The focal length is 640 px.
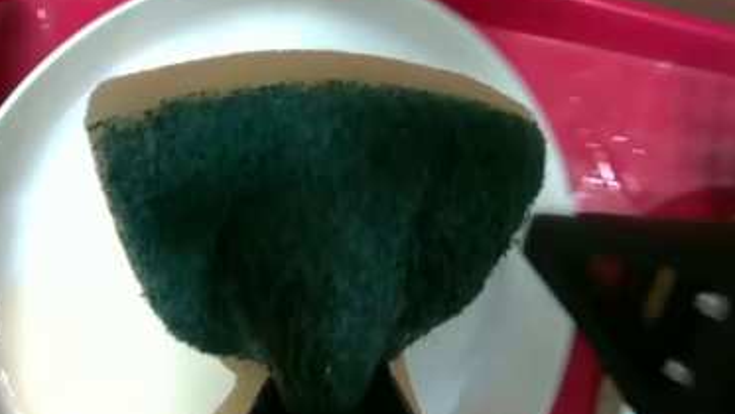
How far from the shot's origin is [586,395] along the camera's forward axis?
0.851 feet

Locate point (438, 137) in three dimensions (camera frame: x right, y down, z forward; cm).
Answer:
(0.8, -0.8, 7.5)

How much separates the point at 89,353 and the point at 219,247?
0.120m

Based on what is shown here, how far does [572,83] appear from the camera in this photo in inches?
9.21

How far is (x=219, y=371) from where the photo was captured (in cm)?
19.1

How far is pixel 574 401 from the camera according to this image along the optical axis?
0.842 ft

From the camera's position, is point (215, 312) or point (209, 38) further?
point (209, 38)

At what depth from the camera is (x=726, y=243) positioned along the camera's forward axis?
168 millimetres

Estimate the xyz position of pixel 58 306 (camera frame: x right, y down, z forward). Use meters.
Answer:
(-0.084, 0.027, 0.170)

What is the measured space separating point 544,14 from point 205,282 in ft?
0.573

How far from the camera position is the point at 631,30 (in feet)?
0.750

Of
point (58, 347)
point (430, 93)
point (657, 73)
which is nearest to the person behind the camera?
point (430, 93)

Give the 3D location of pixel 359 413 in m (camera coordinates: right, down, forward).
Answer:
(-0.001, 0.026, 0.081)

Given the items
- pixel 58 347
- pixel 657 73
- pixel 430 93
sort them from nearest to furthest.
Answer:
pixel 430 93
pixel 58 347
pixel 657 73

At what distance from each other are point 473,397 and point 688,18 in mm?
158

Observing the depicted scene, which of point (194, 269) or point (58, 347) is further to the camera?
point (58, 347)

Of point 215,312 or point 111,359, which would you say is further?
point 111,359

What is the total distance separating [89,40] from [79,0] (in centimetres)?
1.4

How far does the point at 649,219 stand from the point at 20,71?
182mm

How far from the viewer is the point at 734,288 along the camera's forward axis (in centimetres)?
16.0

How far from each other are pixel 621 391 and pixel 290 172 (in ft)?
0.493

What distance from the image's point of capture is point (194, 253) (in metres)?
0.077

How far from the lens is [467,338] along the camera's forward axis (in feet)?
0.747
